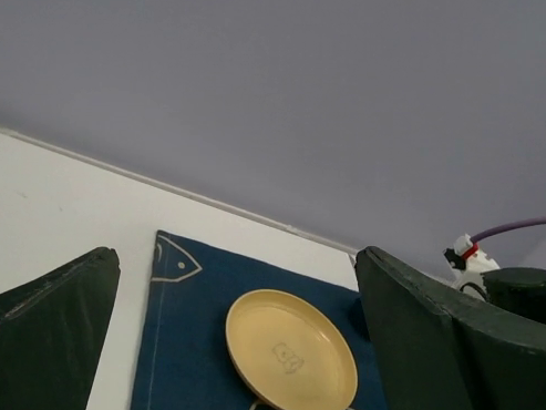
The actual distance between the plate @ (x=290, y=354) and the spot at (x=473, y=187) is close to 21.3 inches.
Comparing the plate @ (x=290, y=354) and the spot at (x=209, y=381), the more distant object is the plate @ (x=290, y=354).
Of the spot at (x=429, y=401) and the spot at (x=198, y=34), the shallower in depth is the spot at (x=429, y=401).
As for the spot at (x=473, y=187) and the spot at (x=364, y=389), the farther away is the spot at (x=473, y=187).
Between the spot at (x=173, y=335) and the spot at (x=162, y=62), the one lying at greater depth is the spot at (x=162, y=62).
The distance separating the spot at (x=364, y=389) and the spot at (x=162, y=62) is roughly 22.8 inches.
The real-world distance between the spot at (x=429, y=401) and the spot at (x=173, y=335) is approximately 18.9 inches.
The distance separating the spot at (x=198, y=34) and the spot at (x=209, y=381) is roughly 19.5 inches.
